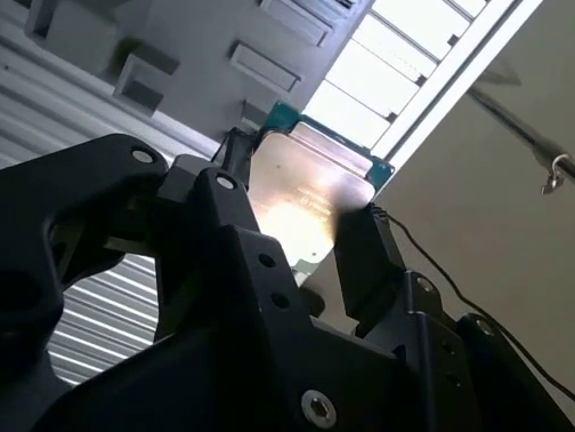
Straight-line distance, the cpu near column 308, row 182 to the spot at column 251, row 222? Give it in cm. Digits only.
4.8
In this picture, how far from the camera is the spot at column 398, row 314? Give it in cm. Digits only.
10.7
Check which of the spot at column 236, row 189 and the cpu near column 308, row 182 is farther from the camera.
cpu near column 308, row 182
